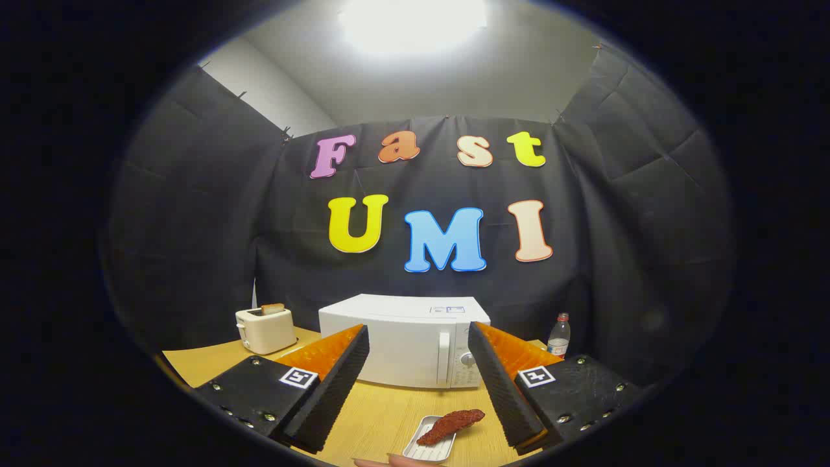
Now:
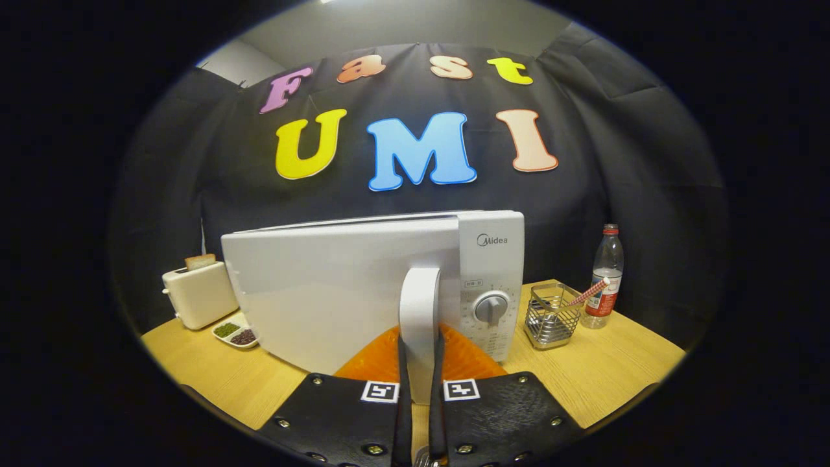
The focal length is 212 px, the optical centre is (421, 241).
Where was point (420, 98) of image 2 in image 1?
[447, 187]
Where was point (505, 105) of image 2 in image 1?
[517, 194]
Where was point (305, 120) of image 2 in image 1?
[353, 199]
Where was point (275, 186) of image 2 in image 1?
[328, 253]
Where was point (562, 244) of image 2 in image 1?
[547, 316]
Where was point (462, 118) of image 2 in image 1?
[479, 214]
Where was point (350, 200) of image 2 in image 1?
[390, 276]
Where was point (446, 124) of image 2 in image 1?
[466, 219]
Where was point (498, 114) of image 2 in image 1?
[509, 206]
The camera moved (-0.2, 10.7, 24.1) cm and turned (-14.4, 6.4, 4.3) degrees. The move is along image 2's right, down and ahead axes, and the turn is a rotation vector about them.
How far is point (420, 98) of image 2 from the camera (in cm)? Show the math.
In image 1: (447, 187)
Lens distortion: too large to triangulate
Depth by eye ≈ 60.8 cm
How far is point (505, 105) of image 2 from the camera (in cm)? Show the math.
In image 1: (517, 194)
Lens distortion: too large to triangulate
Depth by eye ≈ 58.7 cm
